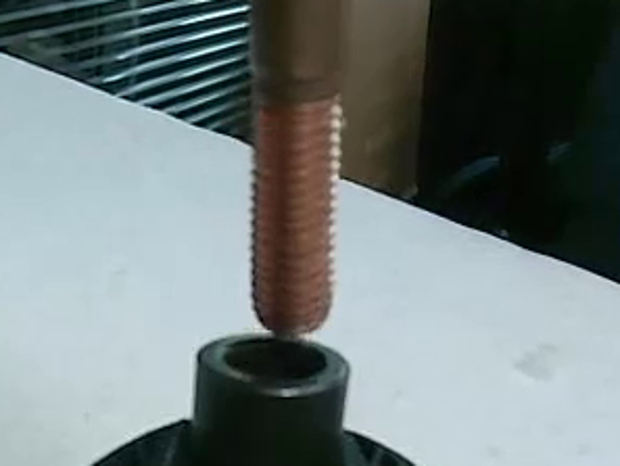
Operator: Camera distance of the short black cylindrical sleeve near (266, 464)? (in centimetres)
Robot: 11.6
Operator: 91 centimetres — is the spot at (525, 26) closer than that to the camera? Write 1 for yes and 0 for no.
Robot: 1
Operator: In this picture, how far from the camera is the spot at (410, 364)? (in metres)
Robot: 0.371
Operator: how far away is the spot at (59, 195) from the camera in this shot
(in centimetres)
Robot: 46.3
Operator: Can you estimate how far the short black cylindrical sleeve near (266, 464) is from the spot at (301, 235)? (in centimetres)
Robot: 2.9
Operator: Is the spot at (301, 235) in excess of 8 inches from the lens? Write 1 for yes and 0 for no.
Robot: 0
